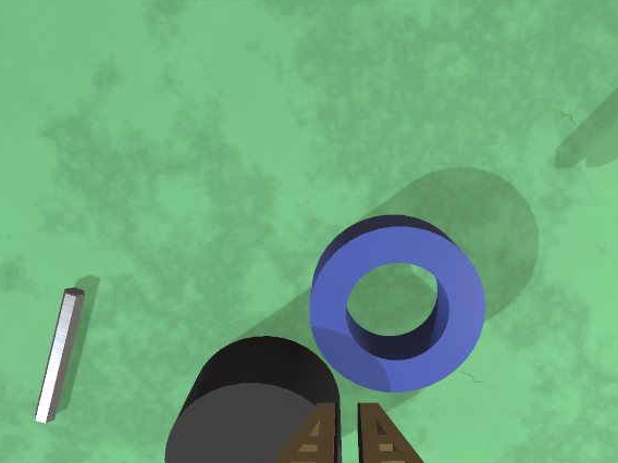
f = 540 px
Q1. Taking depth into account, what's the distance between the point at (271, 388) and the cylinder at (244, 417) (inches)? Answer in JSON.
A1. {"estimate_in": 0.5}

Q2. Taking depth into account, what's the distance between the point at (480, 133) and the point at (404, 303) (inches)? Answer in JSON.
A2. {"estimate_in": 2.4}

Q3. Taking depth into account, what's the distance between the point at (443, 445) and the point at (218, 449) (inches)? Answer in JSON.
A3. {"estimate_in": 3.3}

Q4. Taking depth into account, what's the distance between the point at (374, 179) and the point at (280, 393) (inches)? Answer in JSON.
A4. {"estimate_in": 2.9}

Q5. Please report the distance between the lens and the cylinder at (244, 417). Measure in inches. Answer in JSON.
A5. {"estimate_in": 6.2}

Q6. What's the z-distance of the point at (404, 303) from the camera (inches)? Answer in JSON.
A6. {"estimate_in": 7.3}

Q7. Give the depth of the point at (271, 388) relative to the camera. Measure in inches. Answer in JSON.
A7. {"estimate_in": 6.1}

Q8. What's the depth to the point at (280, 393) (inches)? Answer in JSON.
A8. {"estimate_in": 6.2}

